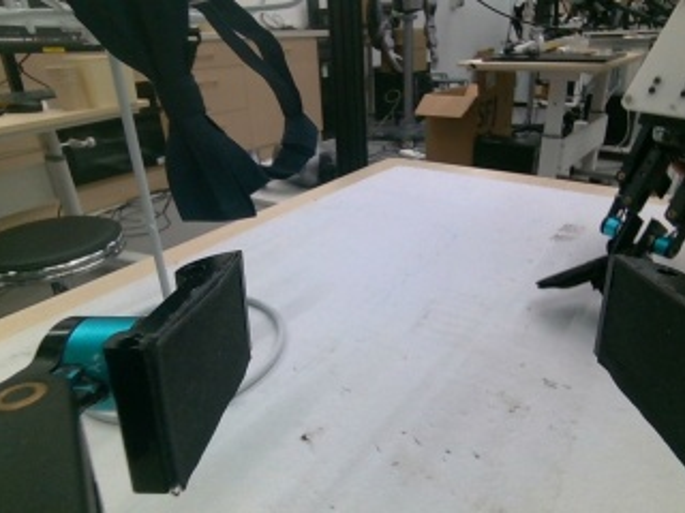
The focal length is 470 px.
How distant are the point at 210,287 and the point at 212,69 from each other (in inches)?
119.83

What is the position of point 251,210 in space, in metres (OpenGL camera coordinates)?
(-0.042, 0.022, -0.221)

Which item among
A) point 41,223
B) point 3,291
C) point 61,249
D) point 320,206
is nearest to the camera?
point 320,206

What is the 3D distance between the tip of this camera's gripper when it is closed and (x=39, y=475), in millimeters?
81

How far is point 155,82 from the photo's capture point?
0.201 m

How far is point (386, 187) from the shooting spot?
0.623 meters

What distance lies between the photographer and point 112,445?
253 millimetres

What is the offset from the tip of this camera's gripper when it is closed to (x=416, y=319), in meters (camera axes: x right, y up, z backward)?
(0.037, -0.039, -0.227)

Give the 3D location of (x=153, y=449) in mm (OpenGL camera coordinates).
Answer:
(-27, -28, -68)

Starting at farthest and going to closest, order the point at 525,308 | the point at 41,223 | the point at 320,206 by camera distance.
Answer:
1. the point at 41,223
2. the point at 320,206
3. the point at 525,308

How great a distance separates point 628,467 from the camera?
21.4cm

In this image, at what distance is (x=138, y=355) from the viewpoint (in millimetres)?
64

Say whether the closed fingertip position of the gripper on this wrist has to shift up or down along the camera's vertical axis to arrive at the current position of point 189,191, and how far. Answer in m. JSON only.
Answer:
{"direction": "up", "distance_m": 0.038}

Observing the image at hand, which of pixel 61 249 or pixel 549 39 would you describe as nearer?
pixel 61 249

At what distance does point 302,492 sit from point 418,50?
3831mm

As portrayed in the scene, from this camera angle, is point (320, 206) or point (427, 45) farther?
point (427, 45)

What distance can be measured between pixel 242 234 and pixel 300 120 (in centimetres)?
26.4

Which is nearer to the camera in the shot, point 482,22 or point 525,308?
point 525,308

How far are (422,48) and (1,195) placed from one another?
3011 millimetres

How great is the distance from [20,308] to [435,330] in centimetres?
176.2

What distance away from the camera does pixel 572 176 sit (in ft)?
8.065

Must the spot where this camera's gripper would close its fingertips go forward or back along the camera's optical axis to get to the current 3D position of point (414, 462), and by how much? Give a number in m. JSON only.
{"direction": "forward", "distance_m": 0.115}

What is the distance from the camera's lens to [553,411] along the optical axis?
0.249 metres

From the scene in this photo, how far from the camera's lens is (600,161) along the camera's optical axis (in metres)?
2.752

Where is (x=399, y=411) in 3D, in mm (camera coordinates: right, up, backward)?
(32, -87, -259)

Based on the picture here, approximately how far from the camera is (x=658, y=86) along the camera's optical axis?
11.80 inches

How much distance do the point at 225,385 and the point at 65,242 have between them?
3.826 feet
